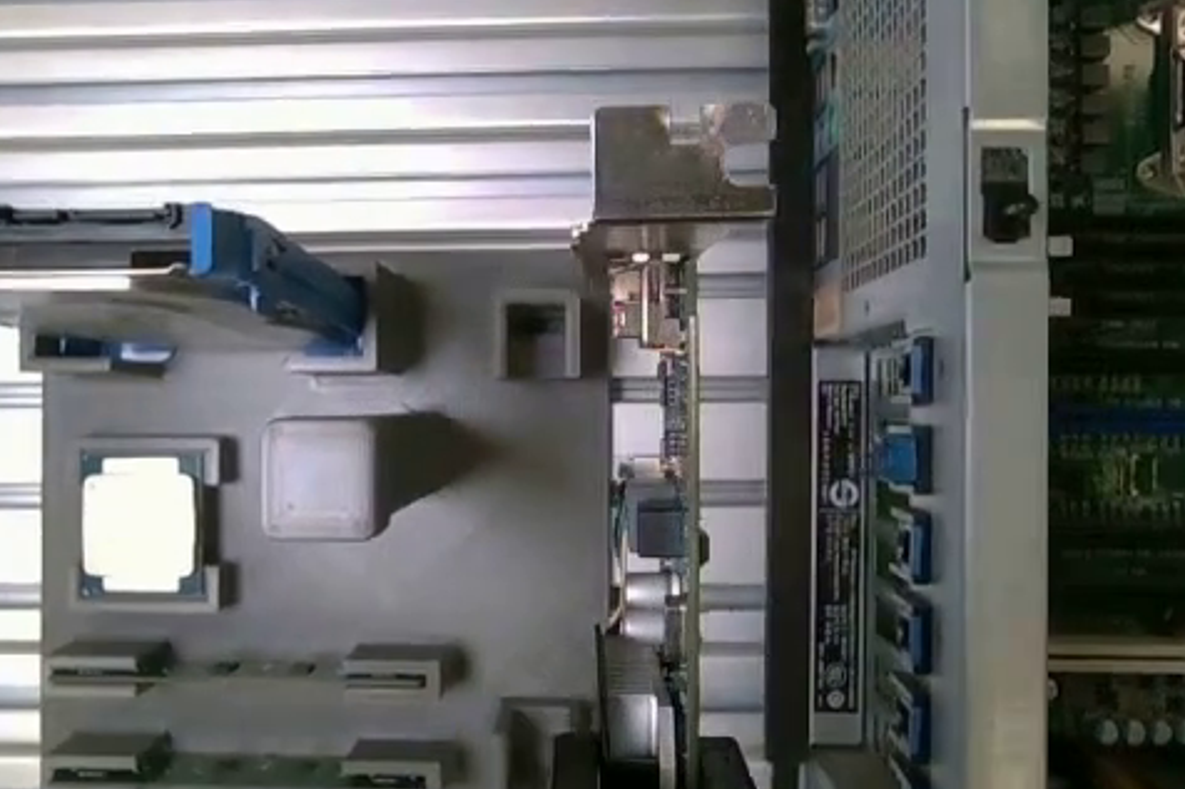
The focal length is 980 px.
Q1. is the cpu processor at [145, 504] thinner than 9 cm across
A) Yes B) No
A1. A)

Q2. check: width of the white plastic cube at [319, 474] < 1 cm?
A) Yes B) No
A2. B)

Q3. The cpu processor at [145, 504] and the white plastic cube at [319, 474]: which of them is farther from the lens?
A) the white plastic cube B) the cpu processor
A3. B)

